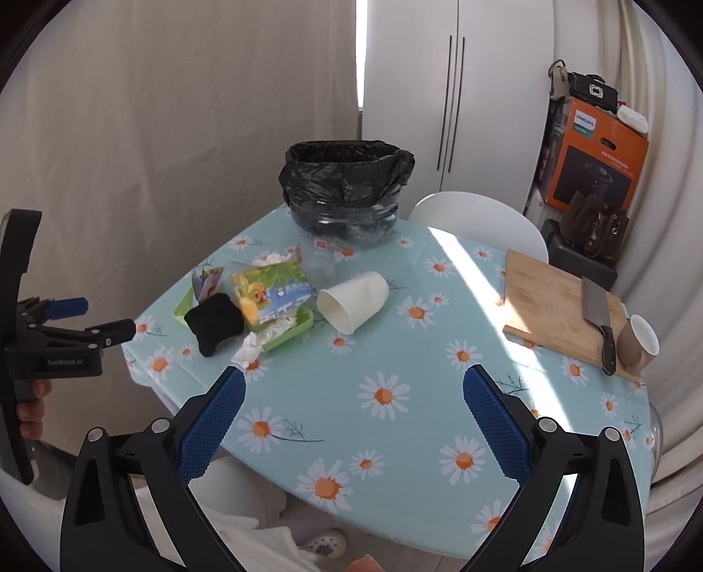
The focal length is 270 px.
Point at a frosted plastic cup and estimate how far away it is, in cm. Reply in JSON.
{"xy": [350, 302], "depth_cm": 35.9}
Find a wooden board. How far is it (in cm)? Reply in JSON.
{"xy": [543, 296], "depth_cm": 42.7}
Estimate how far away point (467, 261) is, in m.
0.528
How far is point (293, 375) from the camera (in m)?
0.340
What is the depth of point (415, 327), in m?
0.401
